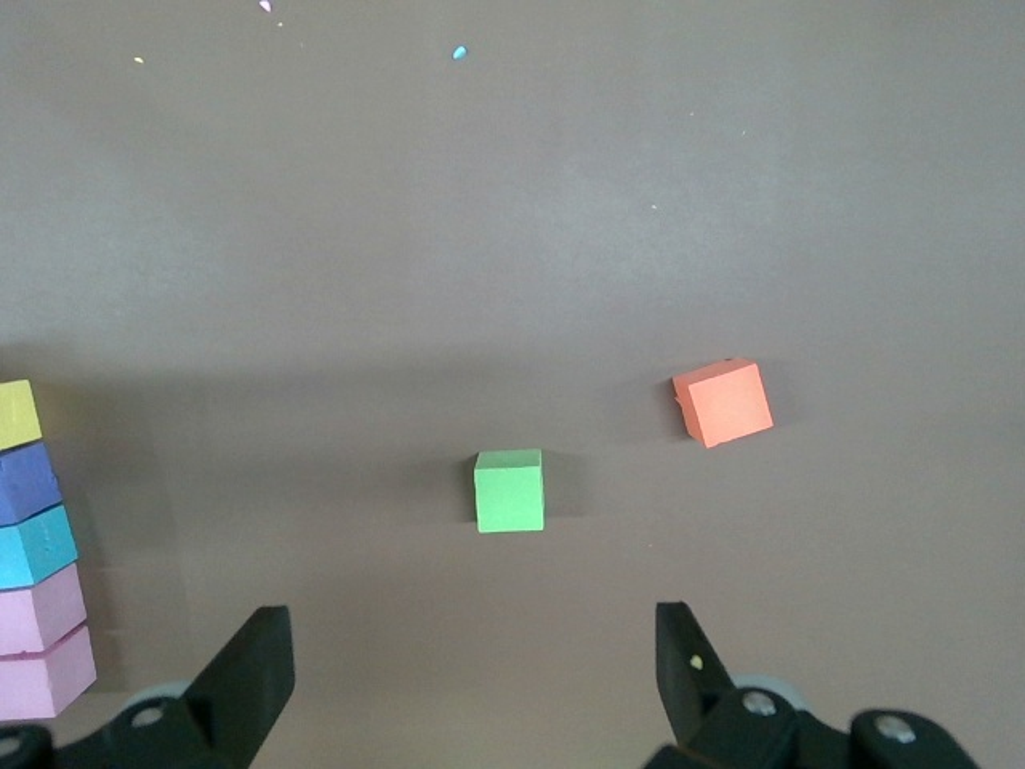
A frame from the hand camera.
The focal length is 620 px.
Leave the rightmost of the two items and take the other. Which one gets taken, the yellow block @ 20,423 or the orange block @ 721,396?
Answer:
The yellow block.
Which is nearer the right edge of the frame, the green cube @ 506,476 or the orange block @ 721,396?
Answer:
The orange block.
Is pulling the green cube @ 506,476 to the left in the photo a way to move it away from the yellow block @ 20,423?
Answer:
No.
